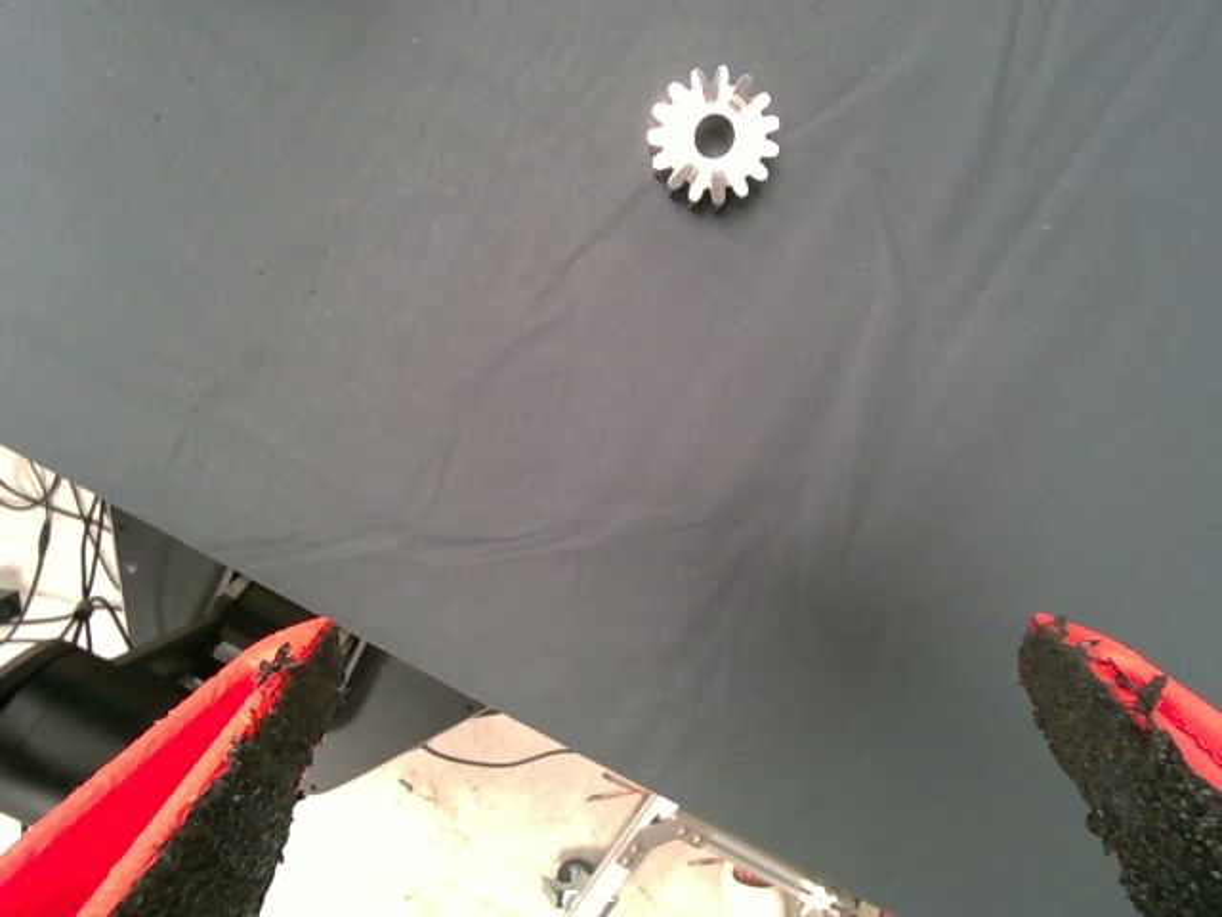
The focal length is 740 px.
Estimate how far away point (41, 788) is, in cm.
51.5
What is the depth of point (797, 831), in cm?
38.8
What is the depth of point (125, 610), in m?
1.038
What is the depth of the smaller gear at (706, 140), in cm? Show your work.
Real span ≈ 4.8 cm
Endpoints: (668, 173), (765, 92)
Span in pixels = √((765 - 668)² + (173 - 92)²) = 126 px
Depth = focal length × real span / span in pixels = 740 × 4.8 / 126 = 28.2 cm
